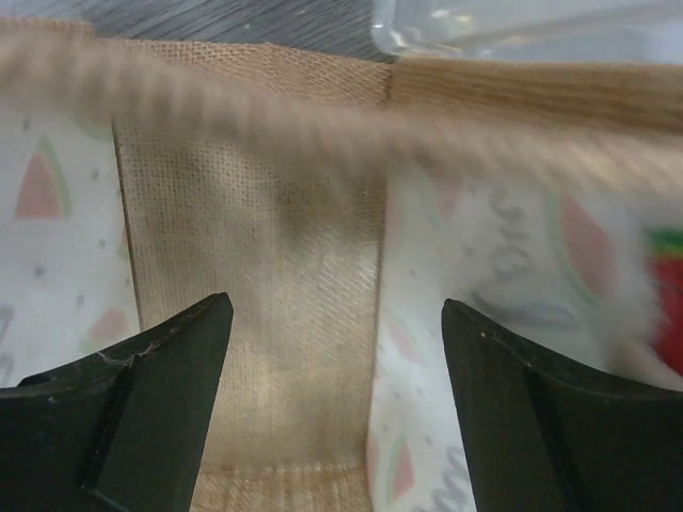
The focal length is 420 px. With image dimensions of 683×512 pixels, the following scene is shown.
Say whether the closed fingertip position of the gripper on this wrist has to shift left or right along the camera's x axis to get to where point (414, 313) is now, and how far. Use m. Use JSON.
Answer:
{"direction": "right", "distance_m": 0.032}

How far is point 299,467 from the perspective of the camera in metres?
0.240

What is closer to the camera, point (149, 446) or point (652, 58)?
point (149, 446)

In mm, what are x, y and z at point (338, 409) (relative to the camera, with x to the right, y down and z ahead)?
(-2, 82, 225)

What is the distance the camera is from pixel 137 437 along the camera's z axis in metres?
0.082

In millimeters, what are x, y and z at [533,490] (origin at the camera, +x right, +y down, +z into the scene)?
(38, 46, 82)

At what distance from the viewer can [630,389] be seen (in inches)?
2.71

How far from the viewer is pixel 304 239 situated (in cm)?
18.3

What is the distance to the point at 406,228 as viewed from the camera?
0.171 meters

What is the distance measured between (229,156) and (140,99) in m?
0.037

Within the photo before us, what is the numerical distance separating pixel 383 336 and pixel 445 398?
50 mm

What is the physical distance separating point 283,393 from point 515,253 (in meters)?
0.146

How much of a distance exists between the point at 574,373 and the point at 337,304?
0.126m

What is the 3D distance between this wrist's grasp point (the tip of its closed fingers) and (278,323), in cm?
5.9

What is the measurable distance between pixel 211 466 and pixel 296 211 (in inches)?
6.16

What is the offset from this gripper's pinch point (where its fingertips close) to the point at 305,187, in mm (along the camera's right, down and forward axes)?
(-13, -46, 25)

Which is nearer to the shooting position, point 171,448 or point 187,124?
point 171,448

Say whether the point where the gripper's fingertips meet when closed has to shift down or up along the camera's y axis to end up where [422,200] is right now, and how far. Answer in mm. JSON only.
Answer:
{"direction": "up", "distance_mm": 39}

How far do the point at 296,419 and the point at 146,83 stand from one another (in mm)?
175

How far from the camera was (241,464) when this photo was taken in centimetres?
23.4

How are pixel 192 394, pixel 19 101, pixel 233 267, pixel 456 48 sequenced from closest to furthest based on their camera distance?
pixel 192 394 → pixel 19 101 → pixel 456 48 → pixel 233 267

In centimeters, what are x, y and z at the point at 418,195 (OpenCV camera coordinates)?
(2.9, -2.3, 15.9)

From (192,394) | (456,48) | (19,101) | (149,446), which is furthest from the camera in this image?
(456,48)

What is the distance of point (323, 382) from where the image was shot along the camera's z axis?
217 mm

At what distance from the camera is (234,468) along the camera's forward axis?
0.235 m

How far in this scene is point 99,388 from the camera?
0.229 ft

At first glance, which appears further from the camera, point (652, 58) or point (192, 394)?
point (652, 58)
